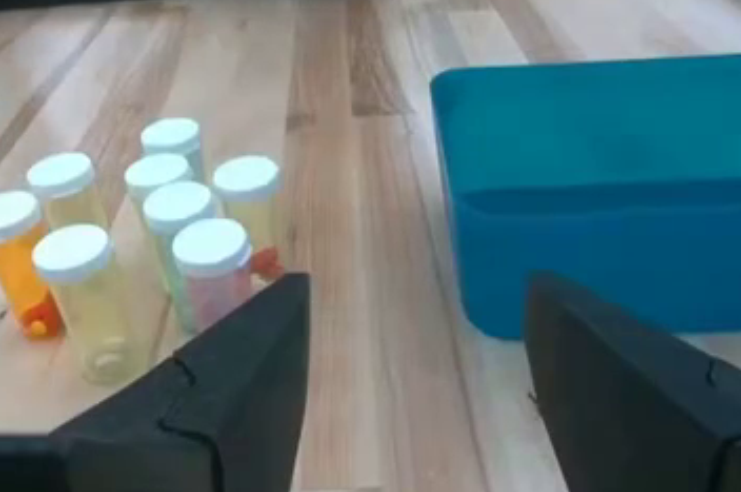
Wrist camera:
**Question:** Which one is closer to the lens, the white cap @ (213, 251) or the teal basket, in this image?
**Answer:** The white cap.

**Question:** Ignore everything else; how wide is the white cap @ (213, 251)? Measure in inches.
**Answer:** Probably around 1.0 inches.

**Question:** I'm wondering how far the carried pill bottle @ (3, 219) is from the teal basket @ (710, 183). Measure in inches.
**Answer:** Approximately 13.2 inches.

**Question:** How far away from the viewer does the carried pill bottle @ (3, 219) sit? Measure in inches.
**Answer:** Roughly 10.3 inches from the viewpoint.

